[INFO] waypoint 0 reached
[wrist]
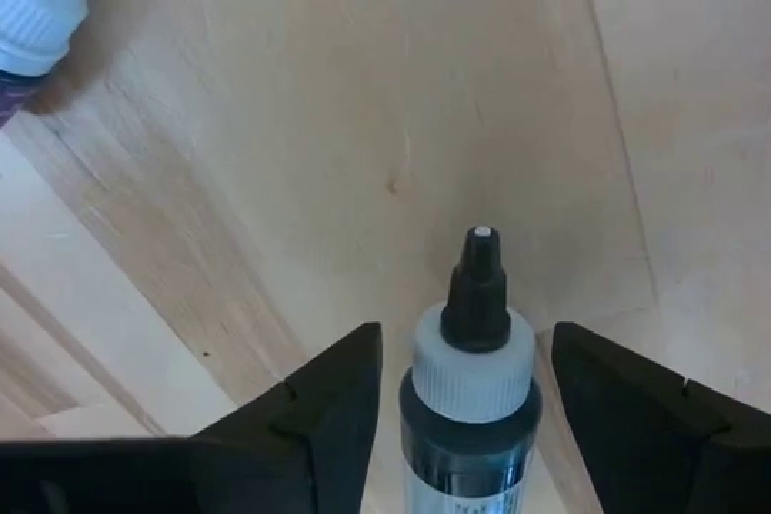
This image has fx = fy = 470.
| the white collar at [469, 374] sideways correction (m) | left by 0.002 |
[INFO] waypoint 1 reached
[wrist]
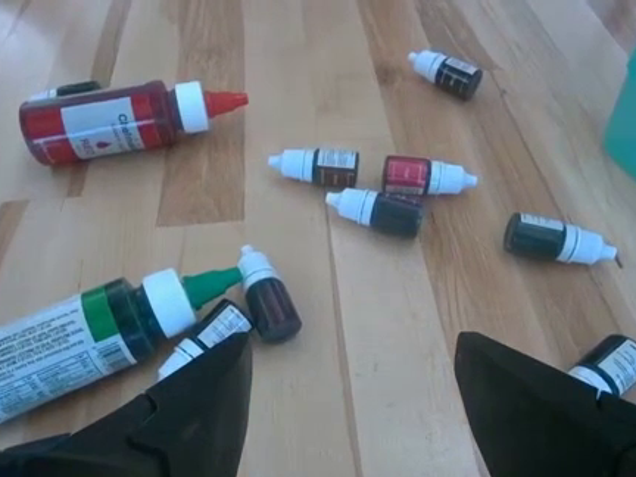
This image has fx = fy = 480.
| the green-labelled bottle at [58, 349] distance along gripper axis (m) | 0.059 |
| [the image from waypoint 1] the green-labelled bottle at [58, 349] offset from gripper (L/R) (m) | left by 0.104 |
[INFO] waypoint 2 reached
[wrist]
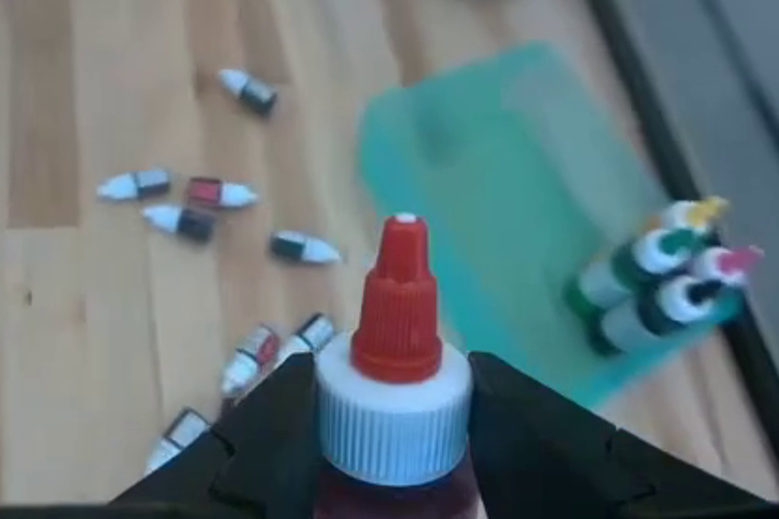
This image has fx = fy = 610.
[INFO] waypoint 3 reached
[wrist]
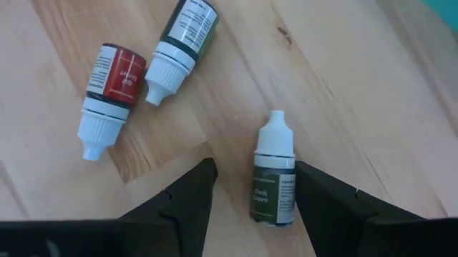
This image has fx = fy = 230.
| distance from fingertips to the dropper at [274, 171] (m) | 0.022 |
